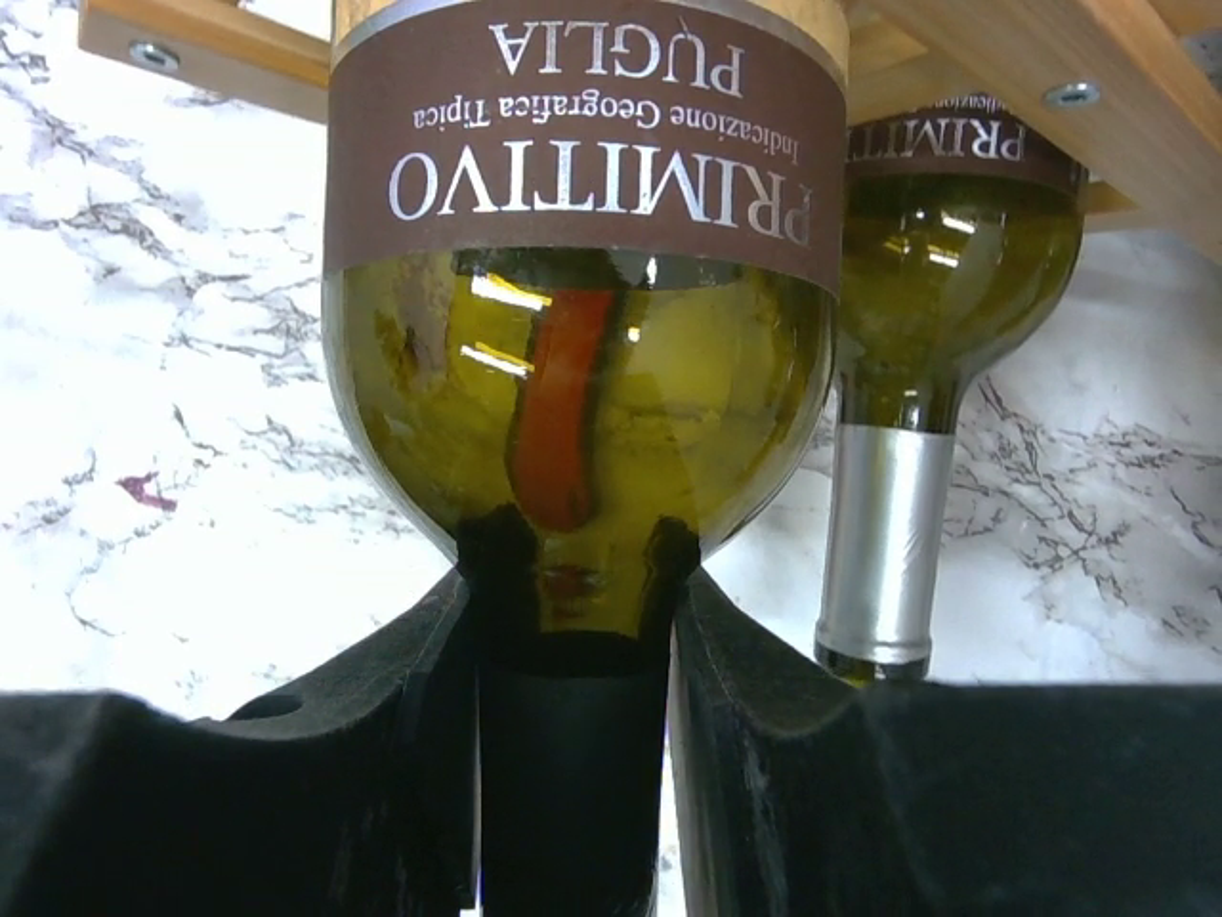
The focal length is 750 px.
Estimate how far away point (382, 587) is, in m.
0.293
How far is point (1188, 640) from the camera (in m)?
0.264
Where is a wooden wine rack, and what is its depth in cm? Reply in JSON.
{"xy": [1148, 142], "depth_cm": 12.6}
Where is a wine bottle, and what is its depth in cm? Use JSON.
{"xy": [587, 191], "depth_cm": 7.7}
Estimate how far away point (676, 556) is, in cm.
10.0
